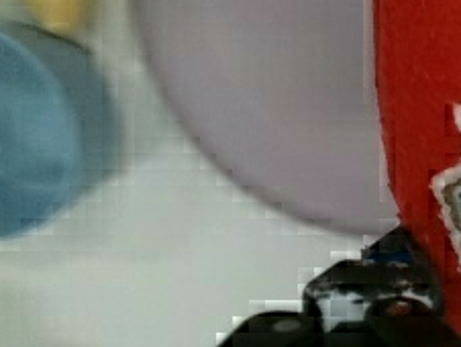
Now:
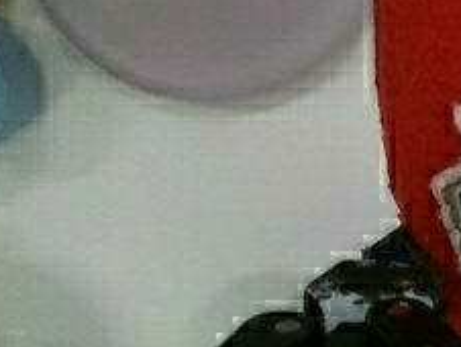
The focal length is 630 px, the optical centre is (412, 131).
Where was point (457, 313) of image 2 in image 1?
moved
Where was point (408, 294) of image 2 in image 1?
on the gripper
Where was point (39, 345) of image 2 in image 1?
out of view
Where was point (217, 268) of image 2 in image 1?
out of view
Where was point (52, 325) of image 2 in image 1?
out of view
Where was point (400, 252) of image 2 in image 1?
on the gripper
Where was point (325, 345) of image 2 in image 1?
on the gripper
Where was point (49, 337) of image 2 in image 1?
out of view
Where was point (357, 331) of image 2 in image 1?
on the gripper
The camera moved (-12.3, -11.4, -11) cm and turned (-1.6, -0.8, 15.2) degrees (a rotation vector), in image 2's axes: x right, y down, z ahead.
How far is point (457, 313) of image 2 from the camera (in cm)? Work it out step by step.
In image 1: it moved, so can't triangulate
Estimated depth ≈ 12.7 cm
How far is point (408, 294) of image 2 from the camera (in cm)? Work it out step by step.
In image 1: it moves with the camera, so can't triangulate
Estimated depth ≈ 11.5 cm
